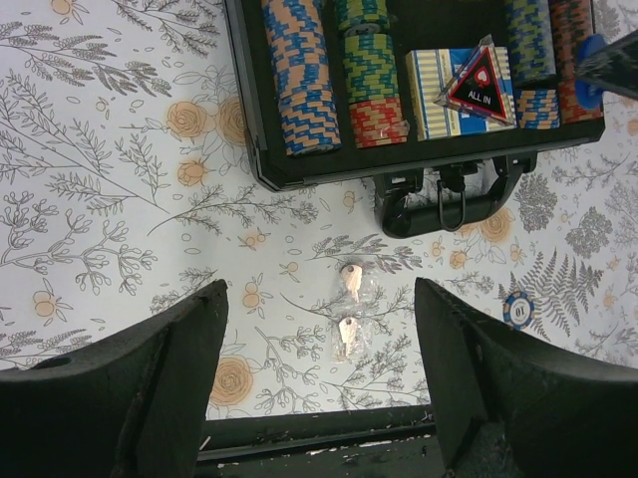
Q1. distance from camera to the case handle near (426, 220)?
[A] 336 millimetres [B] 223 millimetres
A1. [A] 336 millimetres

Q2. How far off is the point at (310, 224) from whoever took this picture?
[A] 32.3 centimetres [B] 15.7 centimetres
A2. [A] 32.3 centimetres

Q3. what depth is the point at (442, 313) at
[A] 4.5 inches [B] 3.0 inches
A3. [A] 4.5 inches

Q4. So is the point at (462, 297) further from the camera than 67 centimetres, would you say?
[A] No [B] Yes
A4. [A] No

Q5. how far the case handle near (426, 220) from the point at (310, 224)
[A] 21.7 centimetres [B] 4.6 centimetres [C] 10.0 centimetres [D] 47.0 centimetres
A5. [C] 10.0 centimetres

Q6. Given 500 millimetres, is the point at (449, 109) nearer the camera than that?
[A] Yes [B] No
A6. [A] Yes

